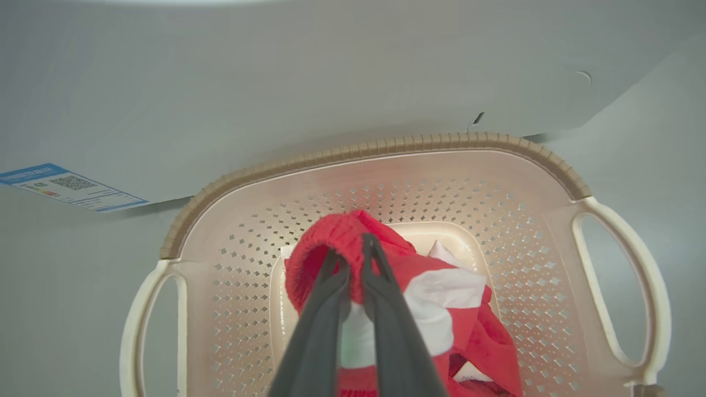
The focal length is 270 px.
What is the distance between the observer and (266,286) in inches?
10.96

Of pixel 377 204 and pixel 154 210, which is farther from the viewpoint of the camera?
pixel 154 210

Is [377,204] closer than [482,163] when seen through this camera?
No

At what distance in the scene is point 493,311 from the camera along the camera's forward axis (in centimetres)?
24.7

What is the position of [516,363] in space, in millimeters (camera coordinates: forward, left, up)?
(209, -131, -131)

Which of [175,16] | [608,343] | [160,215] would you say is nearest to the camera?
[175,16]

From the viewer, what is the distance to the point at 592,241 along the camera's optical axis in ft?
0.964

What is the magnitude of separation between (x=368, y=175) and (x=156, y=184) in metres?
0.215

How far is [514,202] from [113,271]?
1.386ft

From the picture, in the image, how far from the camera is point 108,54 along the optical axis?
0.417ft

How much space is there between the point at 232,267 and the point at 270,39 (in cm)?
18.3

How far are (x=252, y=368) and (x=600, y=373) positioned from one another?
253 millimetres

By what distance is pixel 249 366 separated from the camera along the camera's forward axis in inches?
9.15

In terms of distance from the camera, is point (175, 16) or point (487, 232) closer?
point (175, 16)

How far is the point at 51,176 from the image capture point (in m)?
0.214

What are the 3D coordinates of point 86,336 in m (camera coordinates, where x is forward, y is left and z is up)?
(0.286, 0.294, -0.154)

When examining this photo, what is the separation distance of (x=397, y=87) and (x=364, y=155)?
2.22 inches

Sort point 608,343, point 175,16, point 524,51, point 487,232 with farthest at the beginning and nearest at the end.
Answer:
point 487,232, point 524,51, point 608,343, point 175,16

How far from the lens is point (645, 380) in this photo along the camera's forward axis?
129mm

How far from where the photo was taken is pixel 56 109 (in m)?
0.151

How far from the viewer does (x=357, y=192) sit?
23.4cm

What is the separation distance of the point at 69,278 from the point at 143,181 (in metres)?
0.179

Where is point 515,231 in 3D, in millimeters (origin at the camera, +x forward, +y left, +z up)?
(216, -133, -28)
